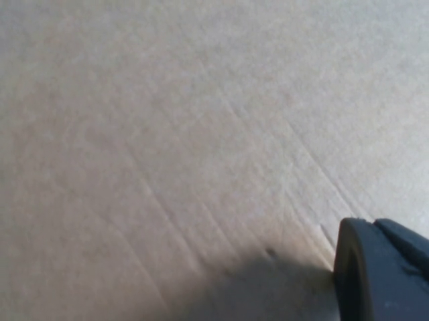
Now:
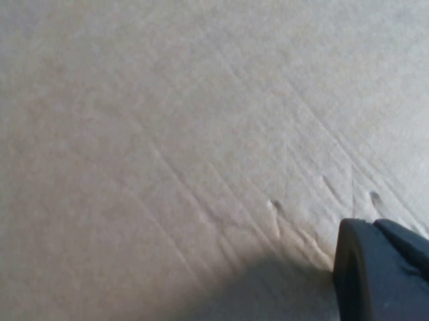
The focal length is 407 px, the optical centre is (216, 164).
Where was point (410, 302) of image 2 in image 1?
on the gripper
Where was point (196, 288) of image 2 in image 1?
out of view
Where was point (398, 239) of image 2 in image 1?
on the gripper
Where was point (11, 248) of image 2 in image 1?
out of view
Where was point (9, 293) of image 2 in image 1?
out of view
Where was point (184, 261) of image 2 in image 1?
out of view
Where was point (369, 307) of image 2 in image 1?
on the gripper
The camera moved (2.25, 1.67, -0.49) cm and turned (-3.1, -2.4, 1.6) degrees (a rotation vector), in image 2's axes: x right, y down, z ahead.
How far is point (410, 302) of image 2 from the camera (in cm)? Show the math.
Match in image 1: it moves with the camera, so can't triangulate
Depth by eye ≈ 7.7 cm
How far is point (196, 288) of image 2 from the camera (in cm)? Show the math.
Match in image 1: out of view, so can't triangulate
Depth by eye ≈ 12.4 cm
